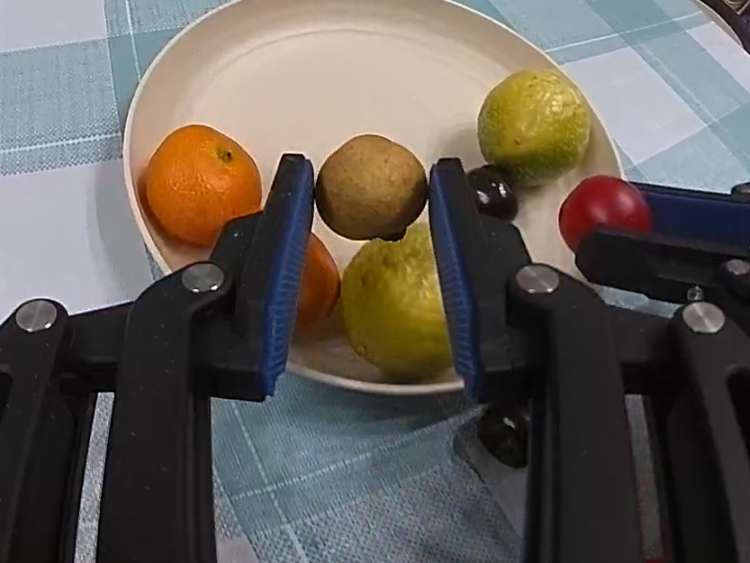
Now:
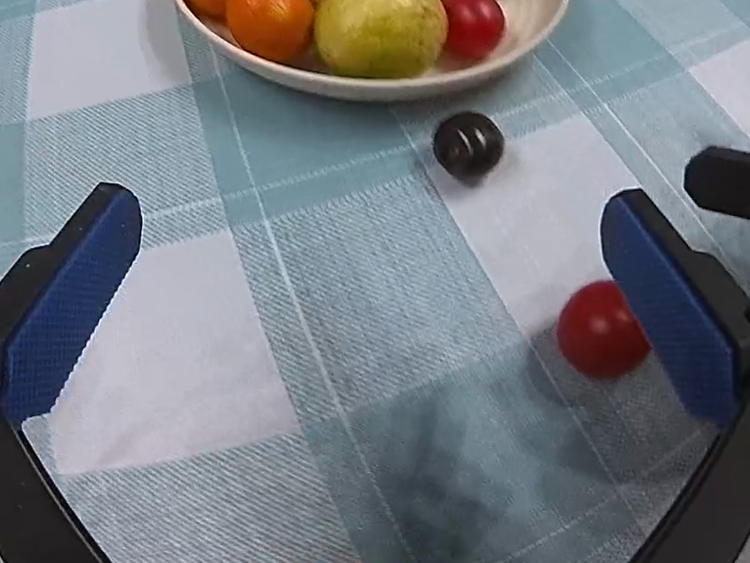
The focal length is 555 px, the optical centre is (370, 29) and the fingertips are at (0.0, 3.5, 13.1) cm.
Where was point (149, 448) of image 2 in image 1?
out of view
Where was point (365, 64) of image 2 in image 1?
[412, 367]
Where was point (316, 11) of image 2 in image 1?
[344, 282]
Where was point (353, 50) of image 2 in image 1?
[399, 354]
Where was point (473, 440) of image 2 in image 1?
out of view
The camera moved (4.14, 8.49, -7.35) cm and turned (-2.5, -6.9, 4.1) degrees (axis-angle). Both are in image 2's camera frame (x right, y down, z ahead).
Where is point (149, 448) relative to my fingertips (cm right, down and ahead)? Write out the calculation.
Same point in image 1: out of view, so can't triangulate
Depth by eye ≈ 13.4 cm
Right of the camera ≈ -7.4 cm
Down from the camera ≈ 14.0 cm
Offset = (right, down, depth) - fingertips = (-7.4, 14.0, 13.4) - (0.0, 3.5, 13.1) = (-7.4, 10.5, 0.3) cm
Would the fingertips close on that exact spot? no
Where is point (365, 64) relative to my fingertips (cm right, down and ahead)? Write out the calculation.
Same point in image 1: (412, 367)
Lens distortion: too large to triangulate
Depth by eye ≈ 23.0 cm
Right of the camera = (x - centre x) · depth / focal length = (365 - 370) · 23.0 / 555 = -0.2 cm
Down from the camera = (y - centre y) · depth / focal length = (64 - 29) · 23.0 / 555 = 1.5 cm
Offset = (right, down, depth) - fingertips = (-0.2, 1.5, 23.0) - (0.0, 3.5, 13.1) = (-0.2, -2.0, 9.9) cm
Would the fingertips close on that exact spot? no
